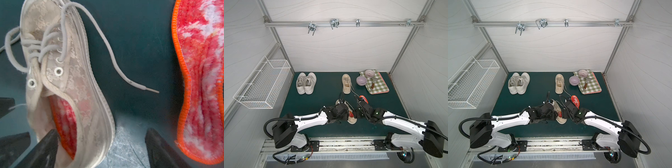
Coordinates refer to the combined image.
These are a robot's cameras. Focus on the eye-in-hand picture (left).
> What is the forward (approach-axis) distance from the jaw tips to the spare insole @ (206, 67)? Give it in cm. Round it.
8 centimeters.
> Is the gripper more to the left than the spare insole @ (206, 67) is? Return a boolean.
True
